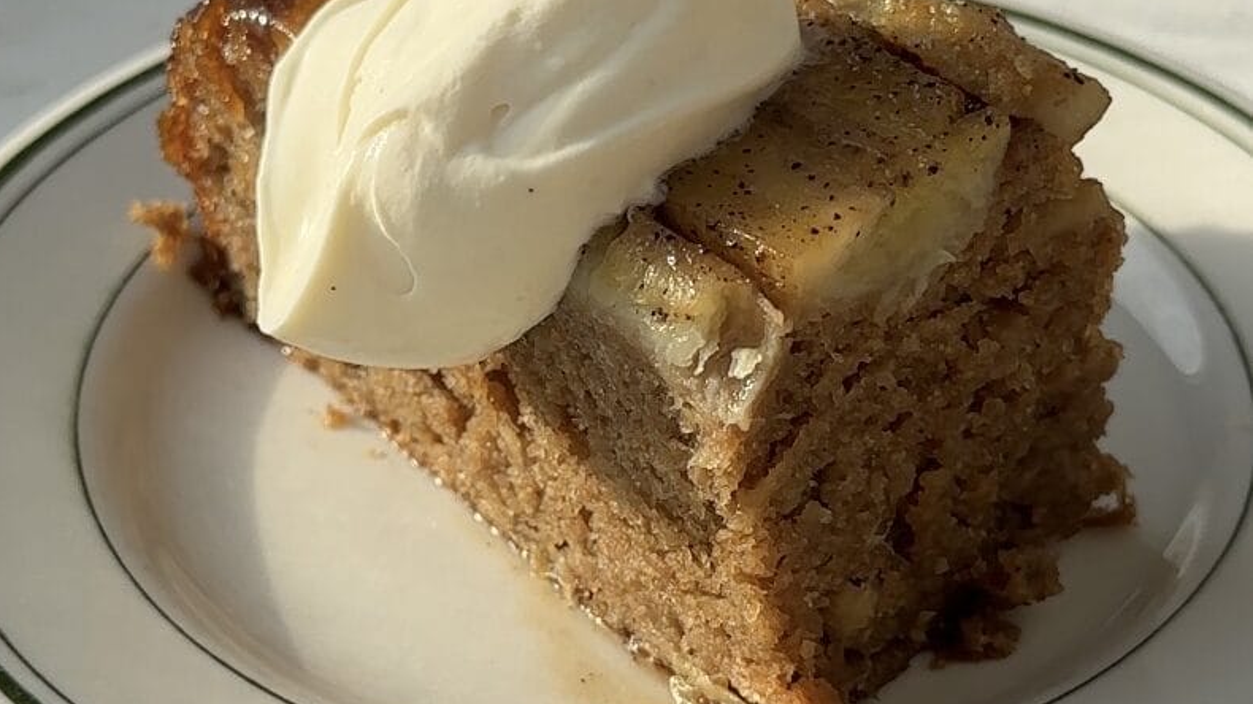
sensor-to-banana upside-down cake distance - 30.9 cm.
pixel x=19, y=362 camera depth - 34.9 cm.
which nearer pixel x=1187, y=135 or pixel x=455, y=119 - Pixel x=455, y=119.
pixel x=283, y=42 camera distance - 35.7 cm.
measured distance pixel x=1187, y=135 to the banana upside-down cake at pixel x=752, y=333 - 7.9 cm.
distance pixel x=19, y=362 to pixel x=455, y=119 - 5.8 cm.
